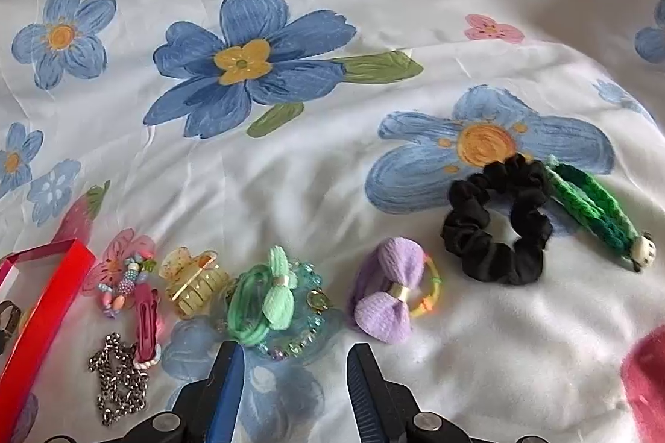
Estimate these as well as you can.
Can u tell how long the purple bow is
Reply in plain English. Lengthwise, the purple bow comes in at around 4.8 centimetres.
